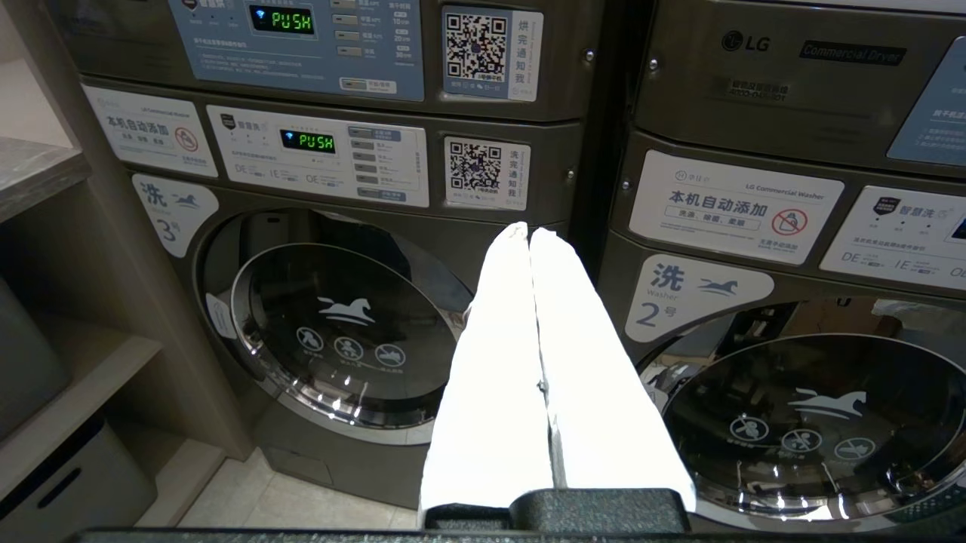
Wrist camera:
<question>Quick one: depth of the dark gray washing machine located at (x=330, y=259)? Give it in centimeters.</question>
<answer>73.1 centimetres</answer>
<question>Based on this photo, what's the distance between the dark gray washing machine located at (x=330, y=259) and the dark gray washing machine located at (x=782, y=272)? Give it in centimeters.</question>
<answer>58.9 centimetres</answer>
